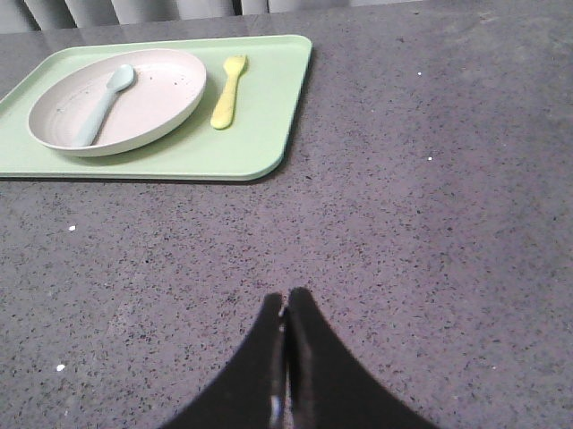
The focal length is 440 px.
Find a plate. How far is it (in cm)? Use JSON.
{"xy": [166, 93], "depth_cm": 51.9}
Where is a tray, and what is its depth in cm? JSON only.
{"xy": [245, 151], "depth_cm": 42.5}
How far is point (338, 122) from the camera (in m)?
0.440
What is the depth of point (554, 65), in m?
0.454
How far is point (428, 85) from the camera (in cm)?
46.3
